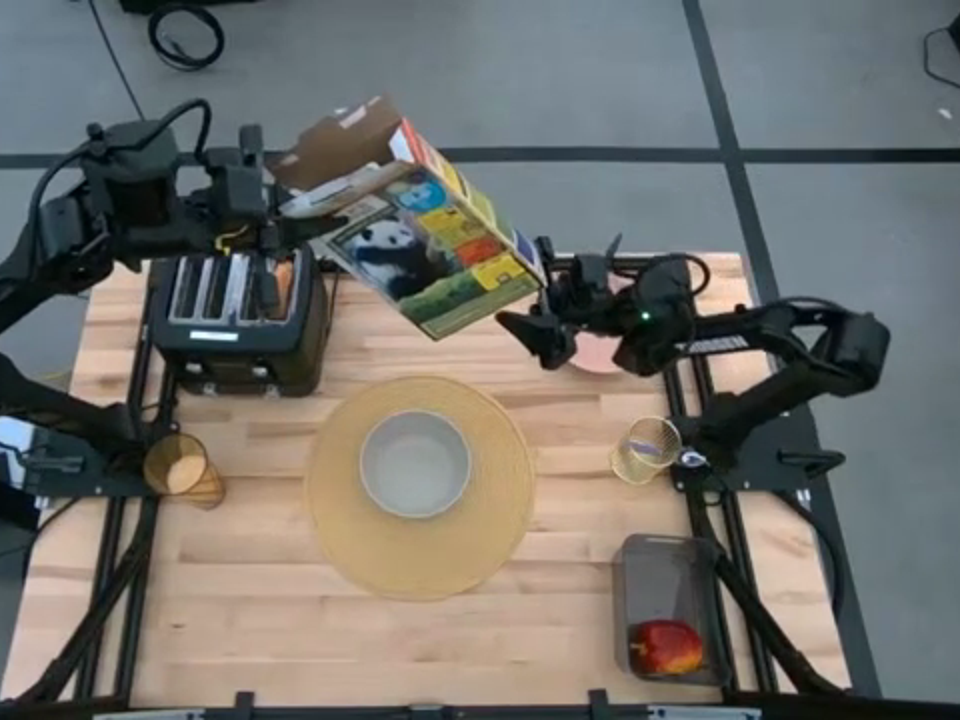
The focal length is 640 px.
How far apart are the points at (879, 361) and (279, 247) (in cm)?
62.9
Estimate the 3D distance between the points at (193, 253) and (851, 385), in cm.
69.1
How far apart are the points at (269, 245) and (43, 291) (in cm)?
21.5
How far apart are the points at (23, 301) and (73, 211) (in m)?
0.106
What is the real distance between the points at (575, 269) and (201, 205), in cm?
45.0
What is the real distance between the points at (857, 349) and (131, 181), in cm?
72.4
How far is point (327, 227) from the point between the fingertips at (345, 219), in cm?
2.2
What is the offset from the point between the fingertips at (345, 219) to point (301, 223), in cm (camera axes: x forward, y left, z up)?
-2.4, 4.0, -0.9
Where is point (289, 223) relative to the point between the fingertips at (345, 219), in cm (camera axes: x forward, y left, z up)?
-3.3, 4.9, -1.1
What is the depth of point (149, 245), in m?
0.577
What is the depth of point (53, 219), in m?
0.551
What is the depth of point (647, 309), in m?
0.771
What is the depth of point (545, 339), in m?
0.780
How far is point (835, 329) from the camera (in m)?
0.704
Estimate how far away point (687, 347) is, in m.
0.807
